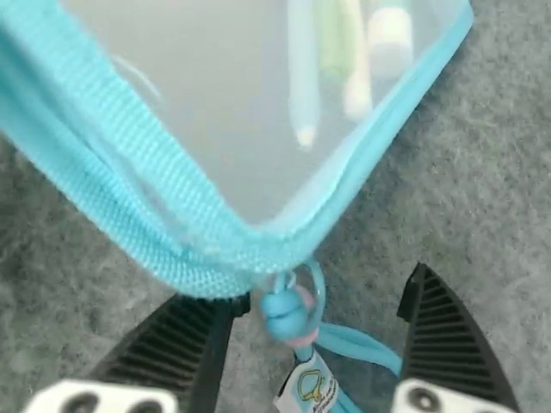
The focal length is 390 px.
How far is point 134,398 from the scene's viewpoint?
0.07 metres

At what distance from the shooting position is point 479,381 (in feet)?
0.26

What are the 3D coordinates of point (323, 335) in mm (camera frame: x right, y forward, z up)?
(16, 163, -54)

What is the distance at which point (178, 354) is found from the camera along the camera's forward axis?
0.291 ft

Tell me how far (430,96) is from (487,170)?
4.7 centimetres

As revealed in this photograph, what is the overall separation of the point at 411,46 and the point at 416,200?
0.07m

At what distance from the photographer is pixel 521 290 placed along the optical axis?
189 mm

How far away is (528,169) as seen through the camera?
20.1 cm

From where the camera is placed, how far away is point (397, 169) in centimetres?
18.9

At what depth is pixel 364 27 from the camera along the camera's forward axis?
0.606 ft

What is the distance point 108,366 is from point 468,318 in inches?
3.36

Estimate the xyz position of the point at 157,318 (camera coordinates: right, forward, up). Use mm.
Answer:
(-32, 97, -28)

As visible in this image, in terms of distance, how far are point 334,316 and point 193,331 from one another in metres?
0.09

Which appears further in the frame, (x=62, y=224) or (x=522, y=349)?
(x=522, y=349)

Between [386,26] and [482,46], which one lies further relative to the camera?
[482,46]

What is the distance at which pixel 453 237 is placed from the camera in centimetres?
18.7

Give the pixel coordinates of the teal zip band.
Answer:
(128,198)
